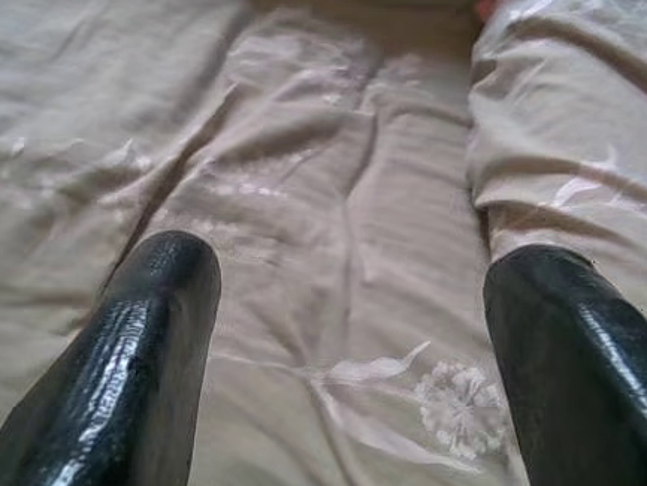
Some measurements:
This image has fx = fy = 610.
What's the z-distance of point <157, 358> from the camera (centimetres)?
6.7 cm
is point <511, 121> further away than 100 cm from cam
no
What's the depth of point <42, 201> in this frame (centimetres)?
41.0 cm
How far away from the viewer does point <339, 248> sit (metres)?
0.445 m
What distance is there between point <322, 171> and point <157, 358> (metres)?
0.429 m
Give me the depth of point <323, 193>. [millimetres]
476 mm
